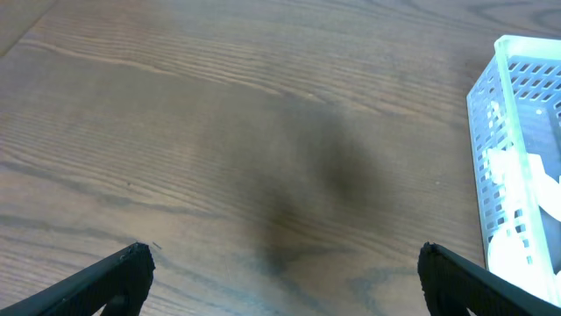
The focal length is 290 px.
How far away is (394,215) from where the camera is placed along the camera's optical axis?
1.027ft

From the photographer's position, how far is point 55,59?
17.23 inches

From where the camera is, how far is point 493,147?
0.975 ft

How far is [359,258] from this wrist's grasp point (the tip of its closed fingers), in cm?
22.6

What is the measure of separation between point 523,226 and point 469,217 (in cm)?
7.6

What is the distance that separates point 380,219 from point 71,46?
52.6cm

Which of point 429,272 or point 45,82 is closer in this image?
point 429,272

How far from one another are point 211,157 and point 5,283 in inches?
9.69

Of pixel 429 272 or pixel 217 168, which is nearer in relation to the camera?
pixel 429 272

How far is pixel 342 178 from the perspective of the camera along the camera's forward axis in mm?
335

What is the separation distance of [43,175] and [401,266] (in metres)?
0.43

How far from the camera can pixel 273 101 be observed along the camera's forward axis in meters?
0.39

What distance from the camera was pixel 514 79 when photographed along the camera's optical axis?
0.35 m

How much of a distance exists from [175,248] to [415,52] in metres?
0.42

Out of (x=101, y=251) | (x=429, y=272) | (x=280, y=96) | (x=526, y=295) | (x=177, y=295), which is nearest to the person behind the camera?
(x=526, y=295)

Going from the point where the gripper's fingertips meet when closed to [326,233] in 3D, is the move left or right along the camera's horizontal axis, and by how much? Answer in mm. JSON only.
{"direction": "right", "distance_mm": 48}

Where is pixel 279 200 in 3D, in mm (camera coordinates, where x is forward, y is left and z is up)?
(324, 4, -48)

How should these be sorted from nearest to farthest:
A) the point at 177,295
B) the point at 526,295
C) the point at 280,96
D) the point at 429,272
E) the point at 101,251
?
the point at 526,295 → the point at 429,272 → the point at 177,295 → the point at 101,251 → the point at 280,96

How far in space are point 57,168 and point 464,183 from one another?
49.3 cm

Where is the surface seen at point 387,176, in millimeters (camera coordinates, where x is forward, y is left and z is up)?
(334, -123, -22)

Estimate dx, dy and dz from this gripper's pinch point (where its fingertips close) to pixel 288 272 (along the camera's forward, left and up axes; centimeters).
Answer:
(19.5, -0.7, -8.3)

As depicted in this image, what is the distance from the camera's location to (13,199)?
0.34m

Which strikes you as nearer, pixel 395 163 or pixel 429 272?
pixel 429 272

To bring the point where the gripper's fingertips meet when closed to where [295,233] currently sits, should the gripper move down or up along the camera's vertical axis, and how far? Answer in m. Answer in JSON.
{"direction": "down", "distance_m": 0.048}

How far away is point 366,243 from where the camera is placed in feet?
0.99

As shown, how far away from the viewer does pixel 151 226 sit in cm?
31.5

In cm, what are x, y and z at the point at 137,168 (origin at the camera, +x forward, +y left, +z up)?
(34.8, 17.9, -1.2)
